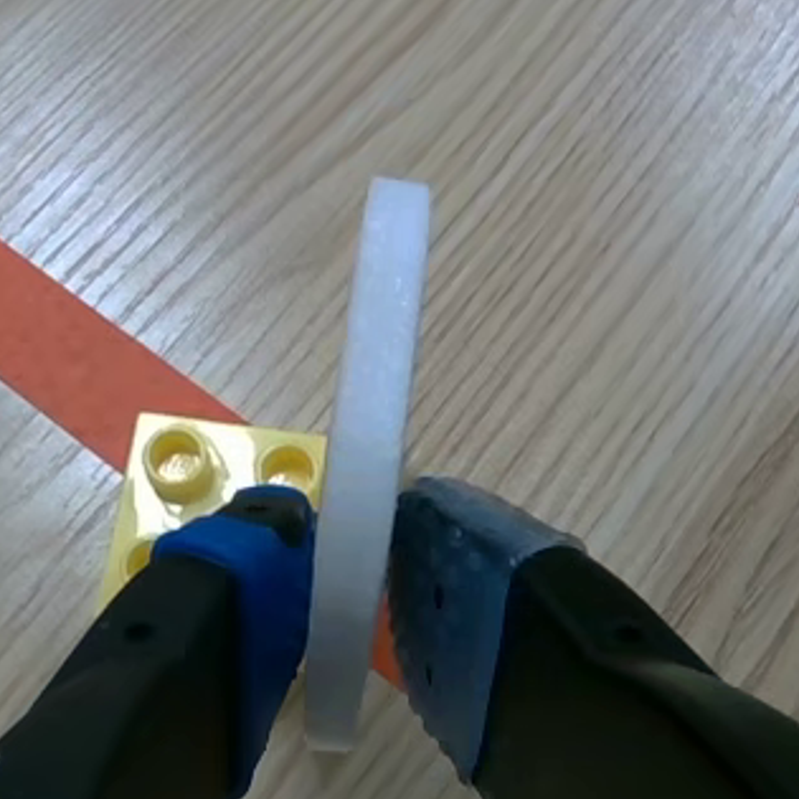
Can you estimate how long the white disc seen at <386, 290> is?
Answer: 7.4 centimeters.
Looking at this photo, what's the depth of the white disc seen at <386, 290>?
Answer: 12.3 centimeters.
